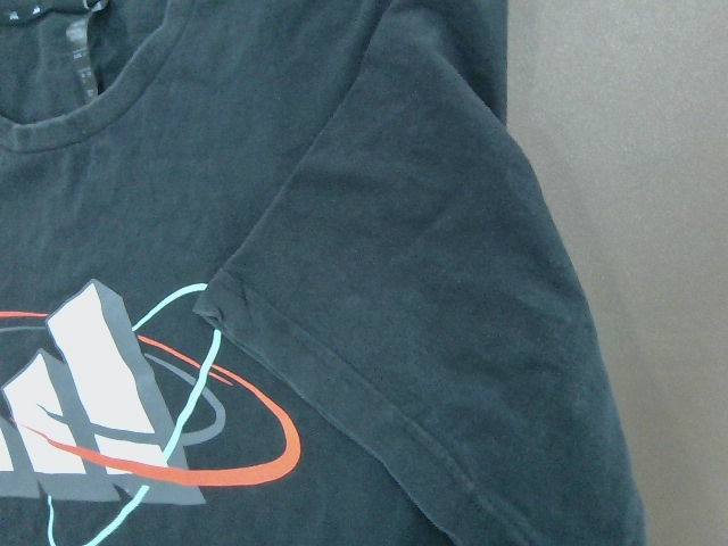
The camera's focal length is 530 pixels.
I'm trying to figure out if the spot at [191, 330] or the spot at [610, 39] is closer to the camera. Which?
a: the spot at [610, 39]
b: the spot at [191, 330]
a
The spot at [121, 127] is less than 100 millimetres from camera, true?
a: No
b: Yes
a
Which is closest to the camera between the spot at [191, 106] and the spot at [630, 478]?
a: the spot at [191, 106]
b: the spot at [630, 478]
b
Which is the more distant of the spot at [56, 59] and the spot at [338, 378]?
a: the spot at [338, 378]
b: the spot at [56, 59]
b
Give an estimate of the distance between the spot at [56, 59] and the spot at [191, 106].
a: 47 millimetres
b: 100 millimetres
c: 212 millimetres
b
